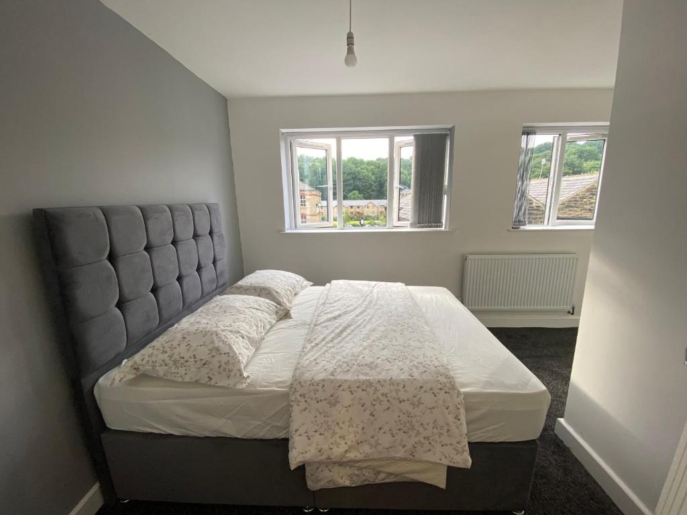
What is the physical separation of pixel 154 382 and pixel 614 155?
2411 mm

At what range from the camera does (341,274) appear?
2896mm

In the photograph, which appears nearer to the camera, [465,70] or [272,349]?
[272,349]

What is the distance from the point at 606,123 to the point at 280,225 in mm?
3348

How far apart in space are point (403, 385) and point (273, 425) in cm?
59

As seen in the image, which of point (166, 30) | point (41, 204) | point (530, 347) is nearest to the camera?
point (41, 204)

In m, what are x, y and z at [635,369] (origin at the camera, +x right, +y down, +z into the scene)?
(1.33, 0.51, 1.19)

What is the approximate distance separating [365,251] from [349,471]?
201cm

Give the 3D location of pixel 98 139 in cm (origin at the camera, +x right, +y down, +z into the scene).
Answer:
(-117, -57, 125)

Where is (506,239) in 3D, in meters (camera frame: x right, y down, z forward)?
(1.72, -0.19, 2.77)

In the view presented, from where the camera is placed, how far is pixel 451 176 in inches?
105

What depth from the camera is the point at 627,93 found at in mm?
1202

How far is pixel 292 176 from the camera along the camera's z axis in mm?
2898

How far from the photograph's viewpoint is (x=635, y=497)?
1.18 m

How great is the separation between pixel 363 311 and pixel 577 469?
4.68 ft

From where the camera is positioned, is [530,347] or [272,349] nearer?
[272,349]

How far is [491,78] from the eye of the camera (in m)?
2.21

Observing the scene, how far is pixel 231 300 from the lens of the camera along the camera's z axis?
1.64 metres

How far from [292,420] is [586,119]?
11.6 feet

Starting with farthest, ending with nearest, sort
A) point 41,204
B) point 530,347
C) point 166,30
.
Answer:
point 530,347 > point 166,30 > point 41,204

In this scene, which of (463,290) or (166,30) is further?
(463,290)

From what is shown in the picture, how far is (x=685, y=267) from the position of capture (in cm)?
99

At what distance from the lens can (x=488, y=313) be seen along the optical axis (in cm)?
293
